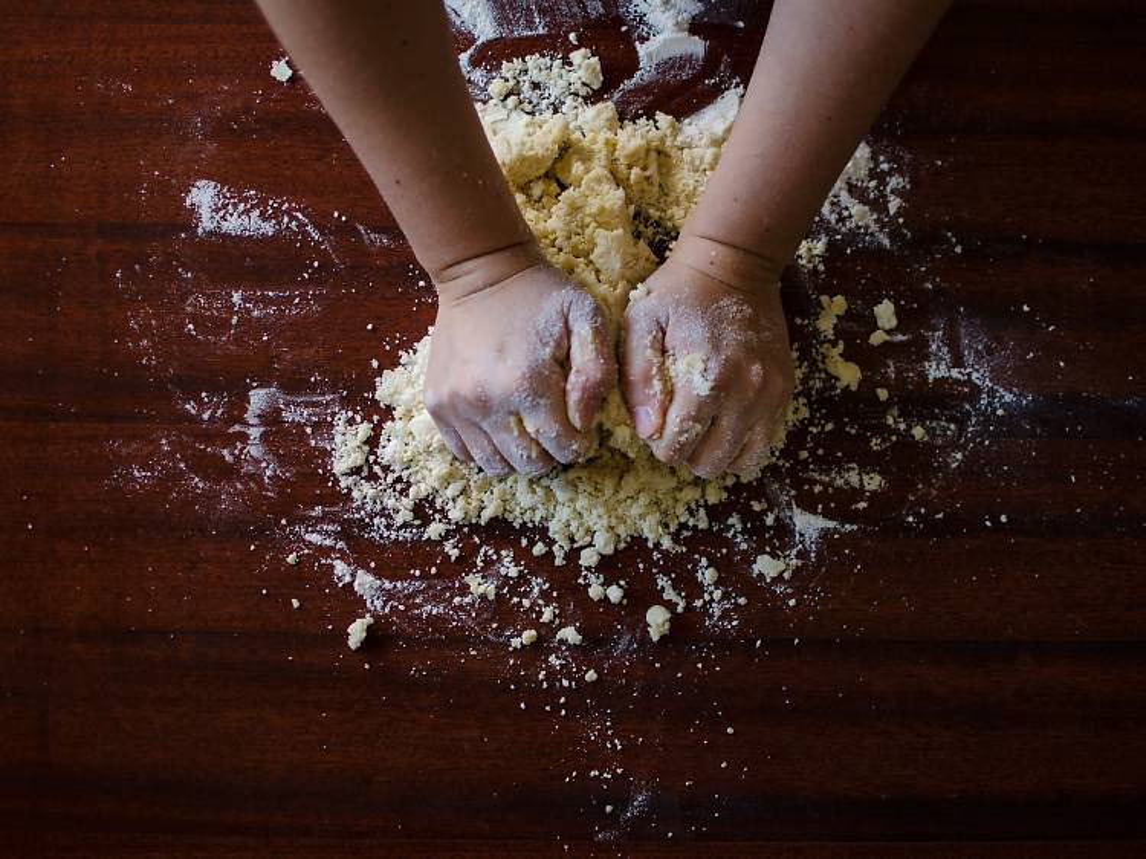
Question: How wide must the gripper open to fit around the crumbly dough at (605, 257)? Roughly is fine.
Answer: 21 centimetres

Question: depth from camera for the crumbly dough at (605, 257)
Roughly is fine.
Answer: 62 centimetres

